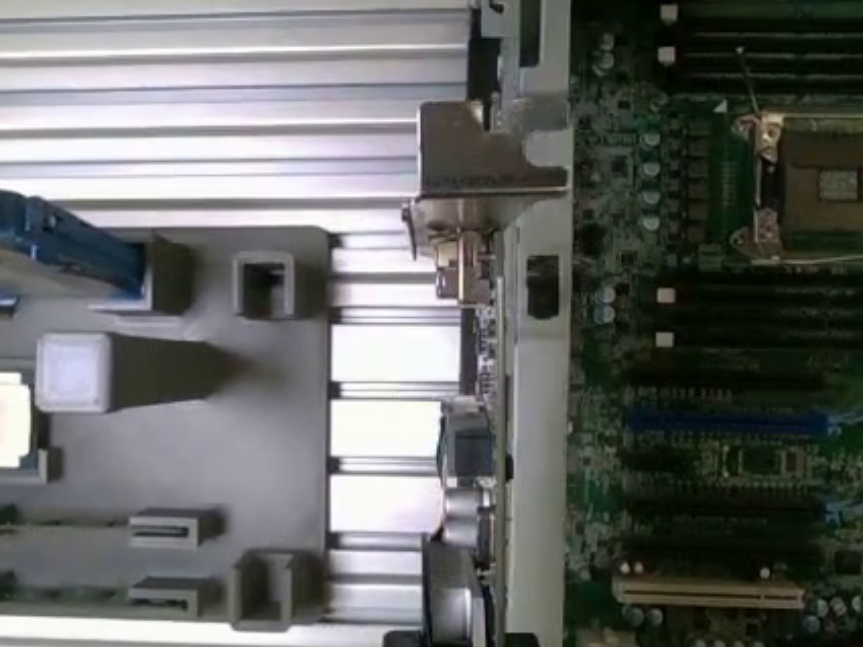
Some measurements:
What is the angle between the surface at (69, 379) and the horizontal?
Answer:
1 degree
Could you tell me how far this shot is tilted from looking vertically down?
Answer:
5 degrees
